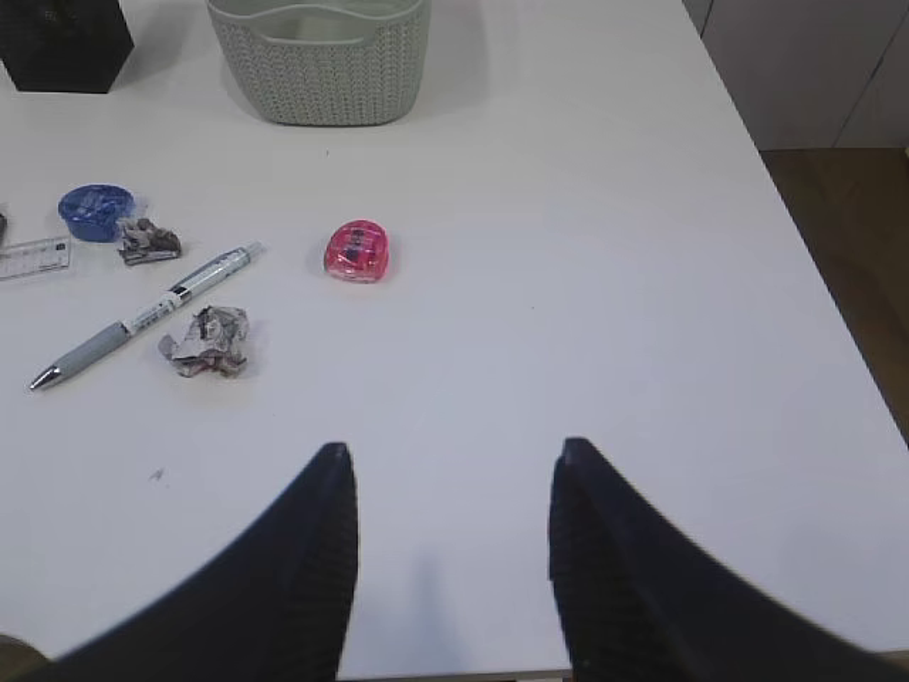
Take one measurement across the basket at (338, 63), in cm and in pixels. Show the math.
True span ≈ 13.5 cm
Edges: (227, 63), (422, 63)
Apparent span = 422 - 227 = 195 px
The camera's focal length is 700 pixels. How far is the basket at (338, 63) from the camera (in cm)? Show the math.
Distance from the camera = focal length * true span / apparent span = 700 * 13.5 / 195 = 48.5 cm
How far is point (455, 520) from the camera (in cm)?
33.9
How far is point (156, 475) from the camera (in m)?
0.351
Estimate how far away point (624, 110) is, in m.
0.550
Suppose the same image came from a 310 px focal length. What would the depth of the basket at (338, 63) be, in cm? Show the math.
Distance from the camera = focal length * true span / apparent span = 310 * 13.5 / 195 = 21.5 cm
